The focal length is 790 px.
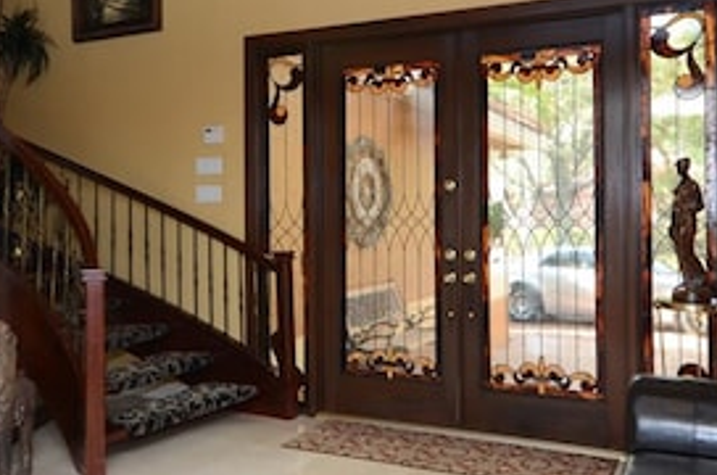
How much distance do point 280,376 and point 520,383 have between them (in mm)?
1550

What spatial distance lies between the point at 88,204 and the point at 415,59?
293 cm

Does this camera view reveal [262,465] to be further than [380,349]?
No

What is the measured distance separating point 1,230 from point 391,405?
272 cm

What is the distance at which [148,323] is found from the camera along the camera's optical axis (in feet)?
18.7

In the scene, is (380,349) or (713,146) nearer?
(713,146)

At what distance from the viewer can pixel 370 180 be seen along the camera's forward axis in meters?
5.17

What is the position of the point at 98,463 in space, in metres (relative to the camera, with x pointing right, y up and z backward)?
(-1.29, -1.10, -4.01)

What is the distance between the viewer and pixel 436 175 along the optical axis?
16.4 ft

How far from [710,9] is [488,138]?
142 centimetres

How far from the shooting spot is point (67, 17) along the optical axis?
625 cm

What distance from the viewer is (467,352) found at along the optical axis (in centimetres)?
496

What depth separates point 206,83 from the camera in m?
5.63

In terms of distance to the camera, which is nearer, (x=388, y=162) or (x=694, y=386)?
(x=694, y=386)

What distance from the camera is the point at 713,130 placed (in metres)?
4.22

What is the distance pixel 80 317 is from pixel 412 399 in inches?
85.9

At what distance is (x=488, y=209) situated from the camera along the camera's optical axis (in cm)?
485

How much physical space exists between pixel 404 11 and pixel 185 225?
2.19 metres

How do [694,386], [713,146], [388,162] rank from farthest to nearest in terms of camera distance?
[388,162]
[713,146]
[694,386]

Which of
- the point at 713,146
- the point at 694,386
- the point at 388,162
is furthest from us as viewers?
the point at 388,162

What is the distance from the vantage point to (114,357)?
239 inches

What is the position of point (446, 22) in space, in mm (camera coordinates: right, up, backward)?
(546, 1345, -4781)

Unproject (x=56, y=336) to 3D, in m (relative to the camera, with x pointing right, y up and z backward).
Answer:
(-1.70, -0.54, -4.45)
